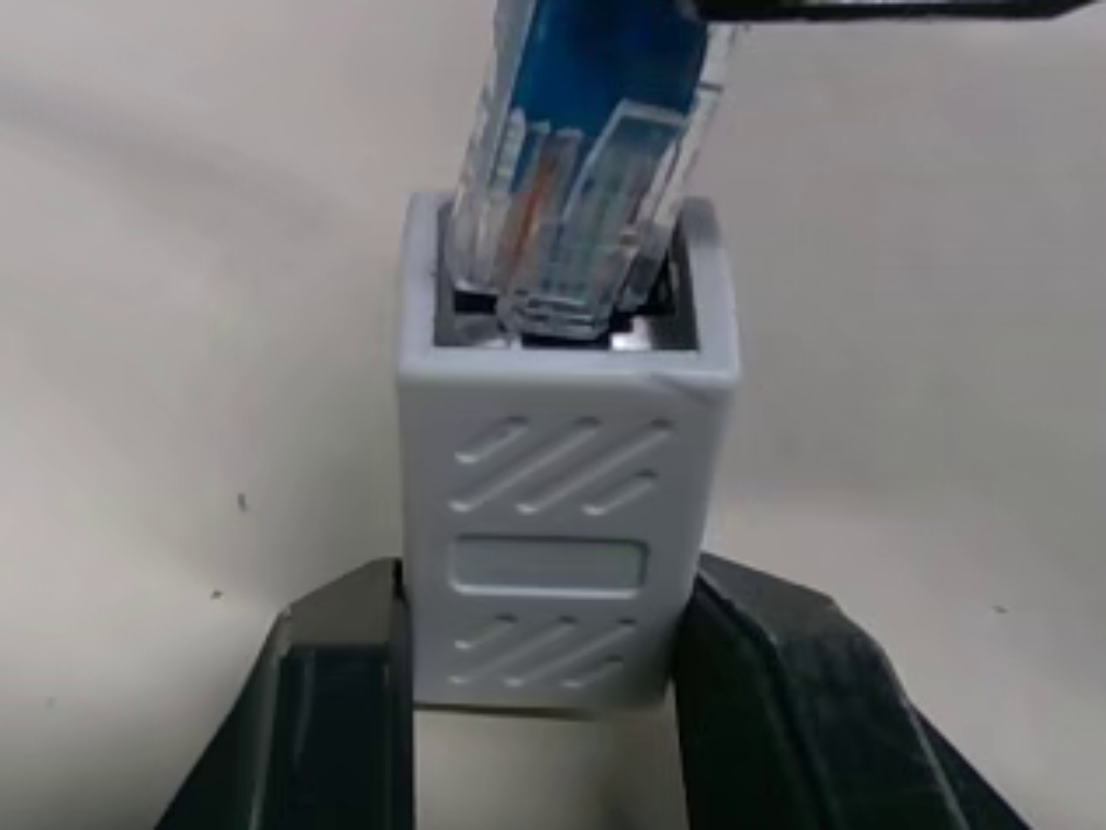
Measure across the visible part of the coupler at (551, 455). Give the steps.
Real span: about 1.9 cm
Edges: (399, 454), (718, 458)
Span in the image = sqrt((718 - 399)^2 + (458 - 454)^2) = 319 px
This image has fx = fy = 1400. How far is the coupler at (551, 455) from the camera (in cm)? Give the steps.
Depth = focal length * real span / span in the image = 1400 * 1.9 / 319 = 8.3 cm
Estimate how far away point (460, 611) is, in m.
0.09
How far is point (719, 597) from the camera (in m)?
0.09
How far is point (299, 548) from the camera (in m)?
0.12
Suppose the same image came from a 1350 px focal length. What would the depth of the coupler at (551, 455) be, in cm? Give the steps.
Depth = focal length * real span / span in the image = 1350 * 1.9 / 319 = 8.0 cm
